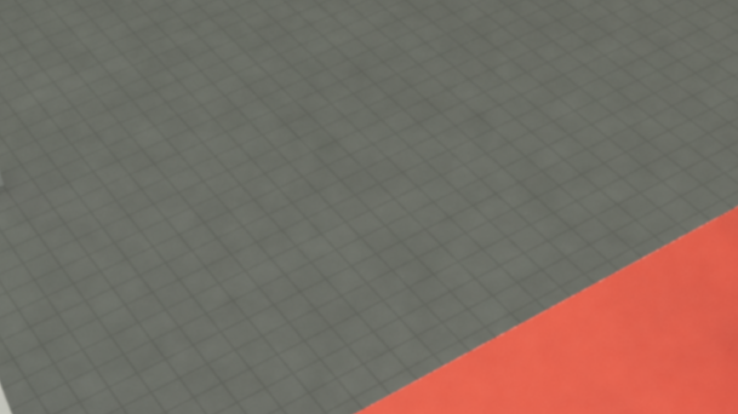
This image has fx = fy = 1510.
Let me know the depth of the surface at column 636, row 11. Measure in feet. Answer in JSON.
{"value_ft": 8.0}
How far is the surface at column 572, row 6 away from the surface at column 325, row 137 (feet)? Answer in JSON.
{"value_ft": 1.6}
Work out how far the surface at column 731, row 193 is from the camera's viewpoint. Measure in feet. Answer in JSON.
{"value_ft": 6.9}
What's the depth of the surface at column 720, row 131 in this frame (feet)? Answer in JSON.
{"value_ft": 7.2}
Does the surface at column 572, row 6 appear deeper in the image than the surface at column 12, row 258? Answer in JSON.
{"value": true}
